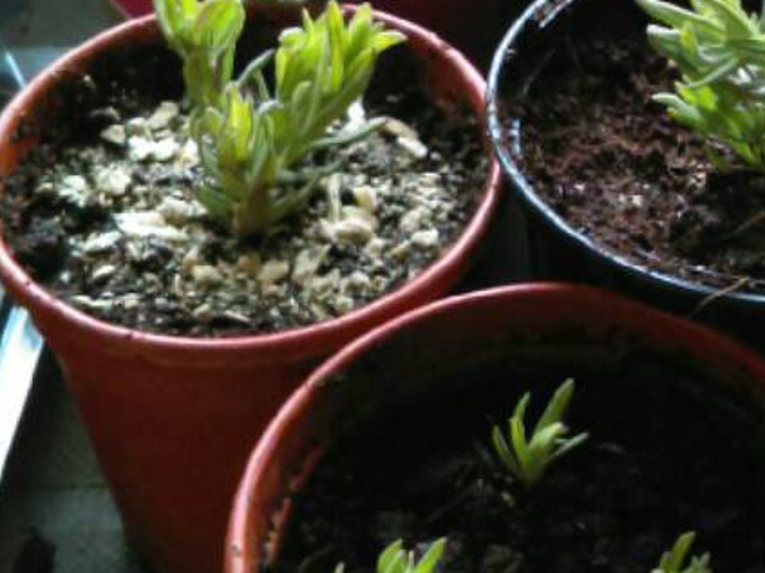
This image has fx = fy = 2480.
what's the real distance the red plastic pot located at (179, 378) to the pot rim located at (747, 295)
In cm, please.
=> That's roughly 9.7 cm.
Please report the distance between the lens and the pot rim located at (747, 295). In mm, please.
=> Maybe 410 mm.
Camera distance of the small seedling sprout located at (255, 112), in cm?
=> Close to 43.0 cm.
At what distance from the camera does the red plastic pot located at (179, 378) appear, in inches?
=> 16.5 in.
